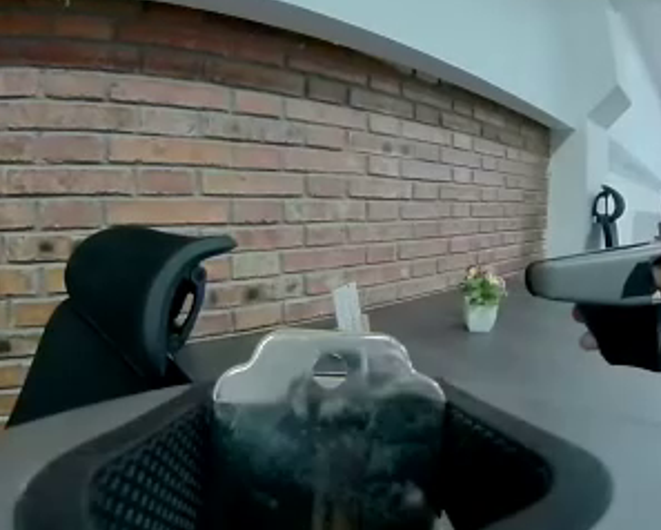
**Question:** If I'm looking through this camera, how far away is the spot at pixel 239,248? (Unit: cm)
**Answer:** 68.2 cm

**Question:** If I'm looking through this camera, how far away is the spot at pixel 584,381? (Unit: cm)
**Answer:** 50.4 cm

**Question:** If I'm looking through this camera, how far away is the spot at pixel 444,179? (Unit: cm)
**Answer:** 100.6 cm

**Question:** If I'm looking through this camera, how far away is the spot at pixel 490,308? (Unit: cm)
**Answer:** 72.7 cm

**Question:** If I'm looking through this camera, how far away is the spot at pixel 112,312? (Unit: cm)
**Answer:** 28.0 cm

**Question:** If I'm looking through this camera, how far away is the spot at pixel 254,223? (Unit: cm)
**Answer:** 69.2 cm

